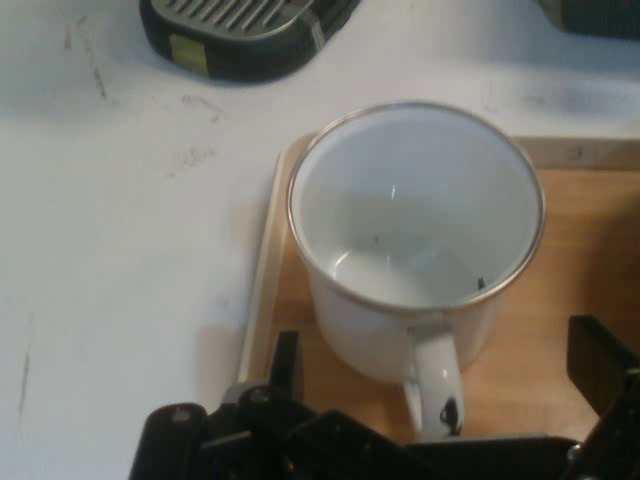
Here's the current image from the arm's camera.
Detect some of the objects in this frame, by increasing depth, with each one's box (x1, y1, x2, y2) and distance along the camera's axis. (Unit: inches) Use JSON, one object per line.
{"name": "white enamel mug", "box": [287, 103, 544, 440], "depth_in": 10.2}
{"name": "wooden tray", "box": [239, 135, 640, 443], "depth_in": 10.8}
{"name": "black plastic device", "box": [140, 0, 360, 81], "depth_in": 13.2}

